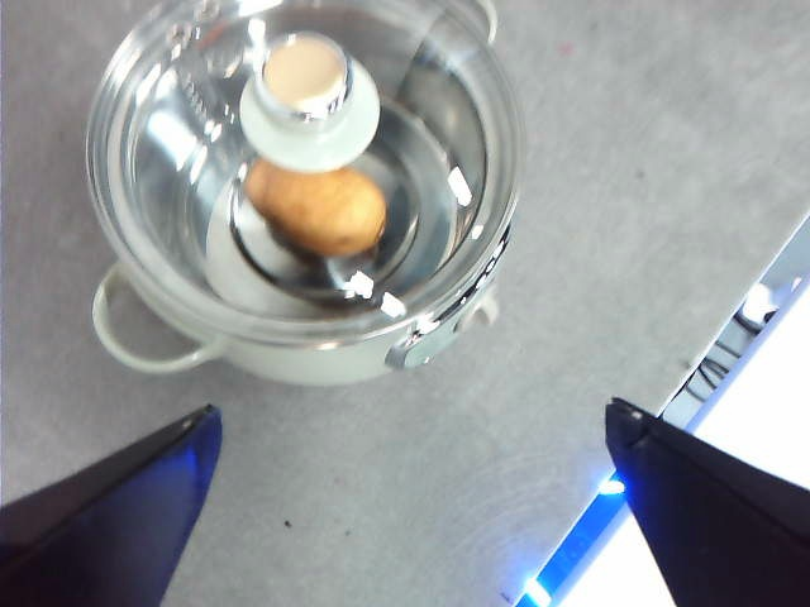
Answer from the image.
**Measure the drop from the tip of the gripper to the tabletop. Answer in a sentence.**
To bring its tips level with the tabletop, the hand must descend 11.9 in.

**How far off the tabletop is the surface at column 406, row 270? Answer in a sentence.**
The surface at column 406, row 270 is 1.5 in above the tabletop.

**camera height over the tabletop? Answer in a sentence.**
The lens's height over the tabletop is 17.2 in.

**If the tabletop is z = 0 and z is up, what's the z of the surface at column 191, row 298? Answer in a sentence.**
Measured up from the tabletop, the surface at column 191, row 298 is at 5.5 in.

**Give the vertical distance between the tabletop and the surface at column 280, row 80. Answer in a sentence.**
Measured up from the tabletop, the surface at column 280, row 80 is at 7.7 in.

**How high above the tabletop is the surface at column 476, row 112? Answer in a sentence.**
Measured up from the tabletop, the surface at column 476, row 112 is at 4.8 in.

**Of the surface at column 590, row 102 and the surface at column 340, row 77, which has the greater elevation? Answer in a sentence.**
The one that's higher is the surface at column 340, row 77.

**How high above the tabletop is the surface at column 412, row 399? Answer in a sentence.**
The surface at column 412, row 399 is 0.0 in above the tabletop.

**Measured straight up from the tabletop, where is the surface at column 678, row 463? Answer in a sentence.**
Measured up from the tabletop, the surface at column 678, row 463 is at 13.7 in.

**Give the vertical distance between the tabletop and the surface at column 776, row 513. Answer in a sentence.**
The surface at column 776, row 513 is 14.4 in above the tabletop.

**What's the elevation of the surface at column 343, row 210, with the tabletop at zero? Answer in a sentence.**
Measured up from the tabletop, the surface at column 343, row 210 is at 4.5 in.

